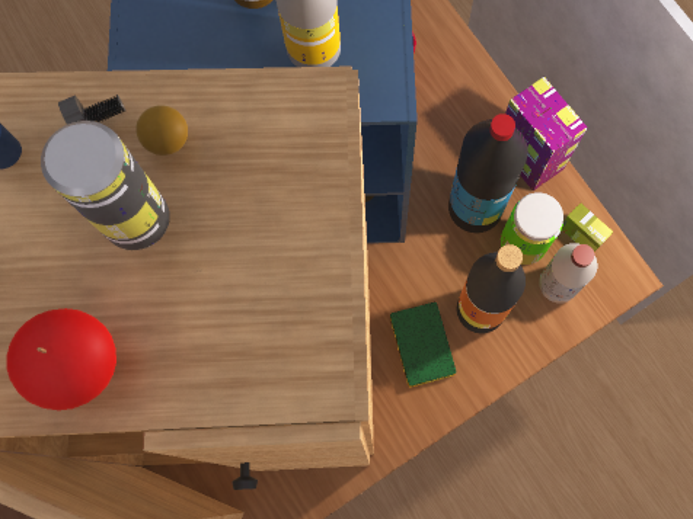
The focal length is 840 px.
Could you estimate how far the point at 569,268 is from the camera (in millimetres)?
1154

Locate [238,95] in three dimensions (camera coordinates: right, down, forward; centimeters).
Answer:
(-9.0, -13.8, 71.9)

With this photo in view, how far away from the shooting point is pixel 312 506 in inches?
47.91

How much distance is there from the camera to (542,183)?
1.33 meters

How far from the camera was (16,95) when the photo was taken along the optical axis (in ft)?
2.38

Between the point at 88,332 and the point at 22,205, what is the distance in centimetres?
14.9

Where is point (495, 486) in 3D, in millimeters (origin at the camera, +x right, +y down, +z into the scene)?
(371, 566, 2076)

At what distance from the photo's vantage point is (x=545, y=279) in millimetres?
1245

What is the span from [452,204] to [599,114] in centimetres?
53.9

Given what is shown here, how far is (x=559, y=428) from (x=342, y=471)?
104.2cm

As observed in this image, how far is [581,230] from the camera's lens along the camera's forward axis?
49.34 inches

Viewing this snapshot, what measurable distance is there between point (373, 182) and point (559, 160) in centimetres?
33.1

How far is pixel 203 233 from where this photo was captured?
27.06 inches

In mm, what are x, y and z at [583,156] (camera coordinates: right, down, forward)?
(520, -228, 1815)

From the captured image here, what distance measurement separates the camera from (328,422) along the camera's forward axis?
25.55 inches

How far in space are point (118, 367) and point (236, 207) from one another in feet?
0.50

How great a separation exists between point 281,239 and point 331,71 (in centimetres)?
15.4

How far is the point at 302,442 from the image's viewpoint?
2.102 ft
